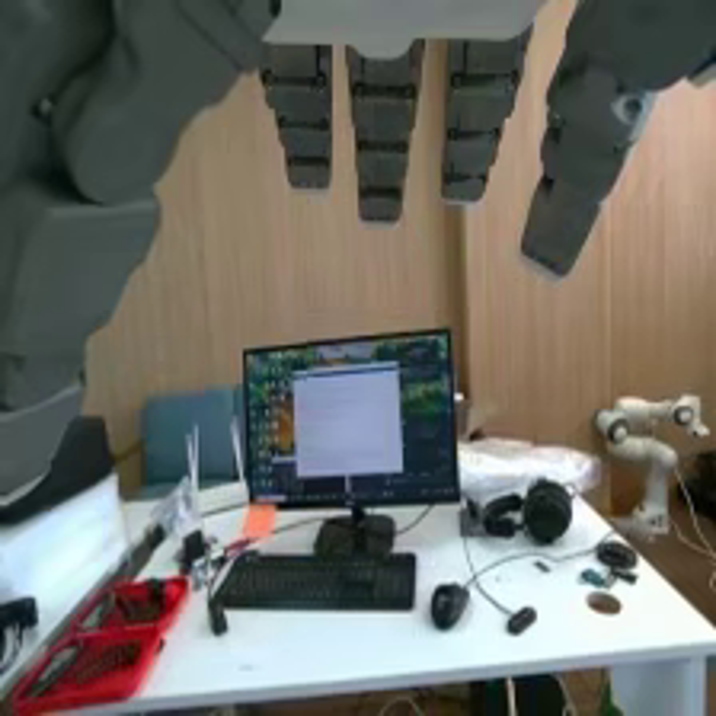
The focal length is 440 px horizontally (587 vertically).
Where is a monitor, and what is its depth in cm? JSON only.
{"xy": [356, 423], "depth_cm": 109.7}
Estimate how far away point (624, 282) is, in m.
2.644
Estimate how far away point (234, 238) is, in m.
2.719
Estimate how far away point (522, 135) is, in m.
2.502
